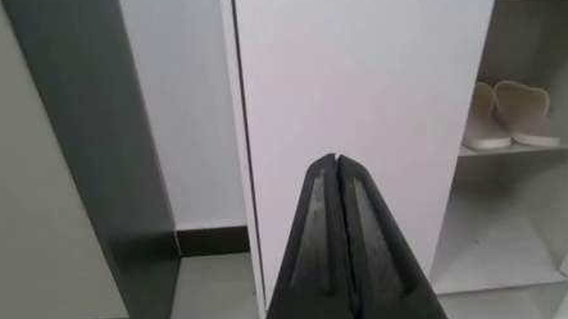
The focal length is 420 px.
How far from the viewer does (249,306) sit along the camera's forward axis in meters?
0.745

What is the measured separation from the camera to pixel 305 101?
16.56 inches

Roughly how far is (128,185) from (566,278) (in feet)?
2.168

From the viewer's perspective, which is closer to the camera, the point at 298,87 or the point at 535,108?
the point at 298,87

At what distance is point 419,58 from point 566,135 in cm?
30.5

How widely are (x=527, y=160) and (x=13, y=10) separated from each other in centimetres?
73.3

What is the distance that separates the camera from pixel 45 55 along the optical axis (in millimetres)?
405

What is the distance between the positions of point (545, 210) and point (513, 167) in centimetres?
11.2

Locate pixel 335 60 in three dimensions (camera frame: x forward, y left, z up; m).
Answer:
(0.400, -0.049, 0.093)

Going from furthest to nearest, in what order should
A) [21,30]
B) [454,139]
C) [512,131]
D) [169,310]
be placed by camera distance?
[169,310] > [512,131] > [454,139] > [21,30]

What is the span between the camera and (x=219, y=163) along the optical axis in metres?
0.755

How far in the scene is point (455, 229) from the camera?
687mm

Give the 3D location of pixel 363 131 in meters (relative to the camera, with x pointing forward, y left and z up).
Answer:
(0.442, -0.084, 0.029)

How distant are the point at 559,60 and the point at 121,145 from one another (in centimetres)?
64.9

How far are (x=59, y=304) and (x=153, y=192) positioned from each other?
0.220 meters

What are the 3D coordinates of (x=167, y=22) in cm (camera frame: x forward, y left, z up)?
(63.0, 17.0, 19.9)

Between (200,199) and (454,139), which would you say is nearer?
(454,139)

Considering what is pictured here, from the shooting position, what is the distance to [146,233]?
2.151 feet

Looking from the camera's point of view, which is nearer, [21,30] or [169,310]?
[21,30]

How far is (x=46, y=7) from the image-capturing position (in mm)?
413

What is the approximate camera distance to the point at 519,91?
0.605 metres

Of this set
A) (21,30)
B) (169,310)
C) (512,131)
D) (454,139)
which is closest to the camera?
(21,30)

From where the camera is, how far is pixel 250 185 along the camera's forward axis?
18.79 inches
